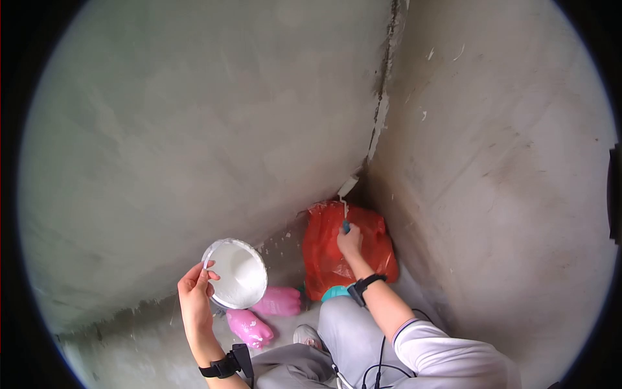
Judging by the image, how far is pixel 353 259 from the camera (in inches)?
20.15

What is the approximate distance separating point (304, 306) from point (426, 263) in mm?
522

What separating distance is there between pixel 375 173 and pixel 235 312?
81.6 cm

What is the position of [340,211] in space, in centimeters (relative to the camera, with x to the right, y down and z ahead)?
(7.7, 6.7, 78.6)

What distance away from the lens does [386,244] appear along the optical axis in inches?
28.62

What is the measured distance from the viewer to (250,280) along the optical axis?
545 millimetres

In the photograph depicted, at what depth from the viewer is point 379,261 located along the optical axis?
716 mm

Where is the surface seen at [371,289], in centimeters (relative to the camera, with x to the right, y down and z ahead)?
(12.3, 23.2, 43.8)

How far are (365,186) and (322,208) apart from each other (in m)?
0.204

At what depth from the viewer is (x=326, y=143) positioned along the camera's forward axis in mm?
538

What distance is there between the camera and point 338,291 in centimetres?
67.5

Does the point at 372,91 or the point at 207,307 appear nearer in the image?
the point at 207,307

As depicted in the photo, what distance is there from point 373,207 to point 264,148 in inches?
22.07

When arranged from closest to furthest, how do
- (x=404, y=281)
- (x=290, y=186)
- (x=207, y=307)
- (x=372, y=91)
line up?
(x=207, y=307) < (x=372, y=91) < (x=290, y=186) < (x=404, y=281)

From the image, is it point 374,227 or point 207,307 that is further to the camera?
point 374,227

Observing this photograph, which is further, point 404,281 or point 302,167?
point 404,281

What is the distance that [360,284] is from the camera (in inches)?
18.36

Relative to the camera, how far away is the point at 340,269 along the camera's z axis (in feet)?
2.493

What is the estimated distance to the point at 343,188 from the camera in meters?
0.795

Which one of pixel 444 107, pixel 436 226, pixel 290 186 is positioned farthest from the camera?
pixel 290 186

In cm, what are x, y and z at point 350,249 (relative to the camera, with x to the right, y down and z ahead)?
(8.0, 15.1, 53.2)

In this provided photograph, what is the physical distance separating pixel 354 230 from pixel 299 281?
0.425m

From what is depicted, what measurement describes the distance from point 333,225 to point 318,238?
77 mm
